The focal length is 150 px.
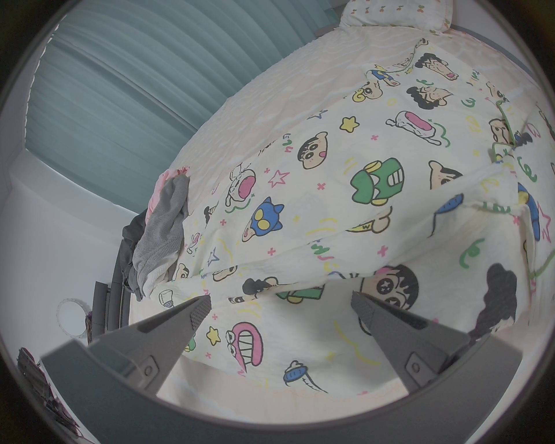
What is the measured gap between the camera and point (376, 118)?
125 mm

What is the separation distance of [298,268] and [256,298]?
0.050 m

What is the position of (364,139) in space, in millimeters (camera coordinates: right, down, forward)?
(90, -85, 128)

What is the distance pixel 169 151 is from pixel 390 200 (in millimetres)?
1791

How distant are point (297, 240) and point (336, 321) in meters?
0.073

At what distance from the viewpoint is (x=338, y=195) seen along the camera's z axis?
12.7 cm

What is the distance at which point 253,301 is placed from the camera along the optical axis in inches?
5.09

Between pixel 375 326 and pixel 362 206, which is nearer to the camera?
pixel 375 326

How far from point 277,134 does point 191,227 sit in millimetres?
233

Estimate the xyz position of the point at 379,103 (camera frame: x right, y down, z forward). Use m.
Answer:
(0.120, -0.141, 0.125)

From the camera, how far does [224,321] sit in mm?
136

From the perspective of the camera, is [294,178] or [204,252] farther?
[204,252]

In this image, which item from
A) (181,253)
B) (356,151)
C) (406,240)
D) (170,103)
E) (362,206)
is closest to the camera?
(406,240)

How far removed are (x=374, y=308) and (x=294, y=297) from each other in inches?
2.41

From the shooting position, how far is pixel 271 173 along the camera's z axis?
18.2cm

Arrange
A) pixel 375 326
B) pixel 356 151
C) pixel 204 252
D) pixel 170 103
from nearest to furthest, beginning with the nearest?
pixel 375 326, pixel 356 151, pixel 204 252, pixel 170 103

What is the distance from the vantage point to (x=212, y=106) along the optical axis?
1.018 meters

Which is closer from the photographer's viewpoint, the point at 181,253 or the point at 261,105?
the point at 181,253

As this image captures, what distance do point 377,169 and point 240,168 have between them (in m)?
0.191

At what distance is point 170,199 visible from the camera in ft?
1.227

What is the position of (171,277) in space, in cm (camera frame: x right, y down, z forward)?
(-23.3, 12.1, 27.5)

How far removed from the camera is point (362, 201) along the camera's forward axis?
0.112 m

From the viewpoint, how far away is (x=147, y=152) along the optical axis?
1148mm
